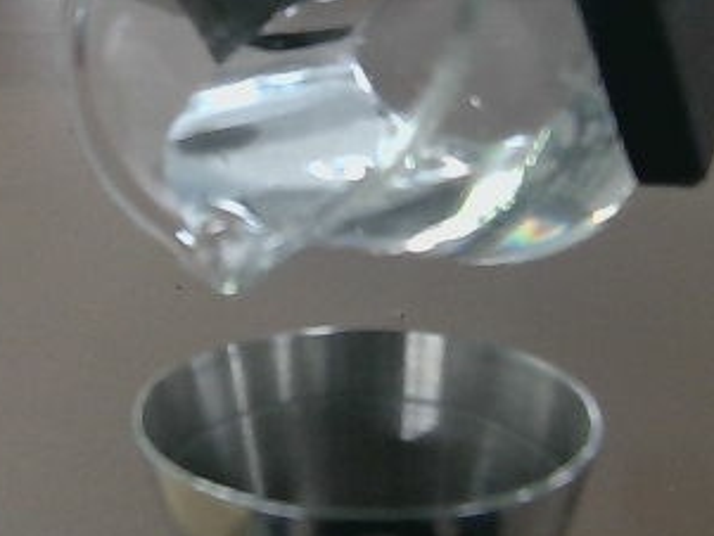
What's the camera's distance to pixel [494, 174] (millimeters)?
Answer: 121
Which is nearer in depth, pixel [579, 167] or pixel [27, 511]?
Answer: pixel [579, 167]
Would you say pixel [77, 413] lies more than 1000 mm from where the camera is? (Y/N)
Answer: N
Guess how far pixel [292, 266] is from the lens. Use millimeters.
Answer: 461
